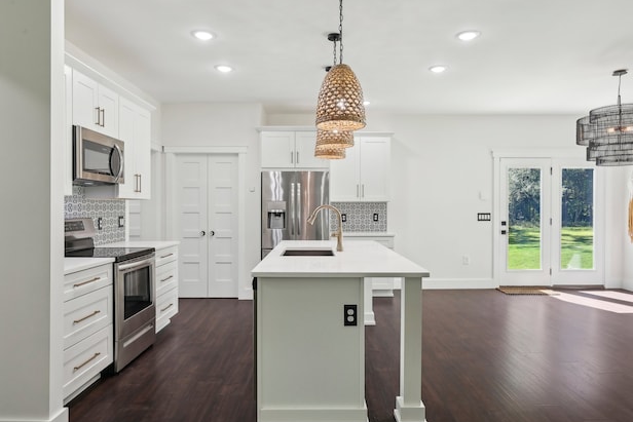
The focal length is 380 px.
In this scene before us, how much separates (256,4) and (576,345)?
388 cm

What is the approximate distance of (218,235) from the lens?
520 centimetres

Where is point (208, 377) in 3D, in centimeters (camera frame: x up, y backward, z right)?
(-121, -275, -79)

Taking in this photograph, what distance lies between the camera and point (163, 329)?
3.87m

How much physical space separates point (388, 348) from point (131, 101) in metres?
3.27

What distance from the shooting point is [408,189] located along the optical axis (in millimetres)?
5710

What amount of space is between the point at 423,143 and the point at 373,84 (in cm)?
174

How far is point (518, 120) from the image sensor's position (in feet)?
18.7

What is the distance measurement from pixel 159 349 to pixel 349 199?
3.04m

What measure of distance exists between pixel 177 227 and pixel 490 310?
13.6 ft

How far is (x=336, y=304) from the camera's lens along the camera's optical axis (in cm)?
211

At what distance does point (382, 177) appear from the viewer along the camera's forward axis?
17.4ft

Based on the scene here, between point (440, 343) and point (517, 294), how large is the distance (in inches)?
99.8

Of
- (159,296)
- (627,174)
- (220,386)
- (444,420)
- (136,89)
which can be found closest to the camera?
(444,420)

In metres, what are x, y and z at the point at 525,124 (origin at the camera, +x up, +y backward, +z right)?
(1.32, -5.72, 3.20)

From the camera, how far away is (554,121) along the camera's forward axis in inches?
225

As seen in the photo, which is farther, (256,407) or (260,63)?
(260,63)

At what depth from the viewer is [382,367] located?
2894 millimetres

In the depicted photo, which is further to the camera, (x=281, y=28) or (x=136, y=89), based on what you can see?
(x=136, y=89)

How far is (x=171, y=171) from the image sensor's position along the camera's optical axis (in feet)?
16.9

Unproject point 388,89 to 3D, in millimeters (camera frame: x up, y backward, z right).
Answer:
(1463, -4530, 874)

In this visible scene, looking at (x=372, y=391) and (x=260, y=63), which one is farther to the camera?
(x=260, y=63)

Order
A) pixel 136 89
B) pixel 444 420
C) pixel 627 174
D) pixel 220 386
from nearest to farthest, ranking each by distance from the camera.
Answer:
pixel 444 420, pixel 220 386, pixel 136 89, pixel 627 174
